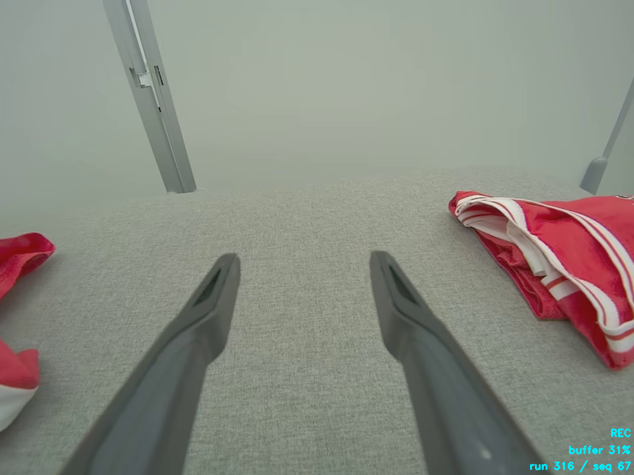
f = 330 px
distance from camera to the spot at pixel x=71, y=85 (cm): 60.4
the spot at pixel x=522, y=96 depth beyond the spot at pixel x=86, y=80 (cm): 9.2
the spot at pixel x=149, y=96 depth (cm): 63.1
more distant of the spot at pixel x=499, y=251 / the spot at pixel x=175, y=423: spot at pixel x=499, y=251
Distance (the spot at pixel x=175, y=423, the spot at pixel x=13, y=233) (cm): 44.8
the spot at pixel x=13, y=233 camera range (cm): 35.5
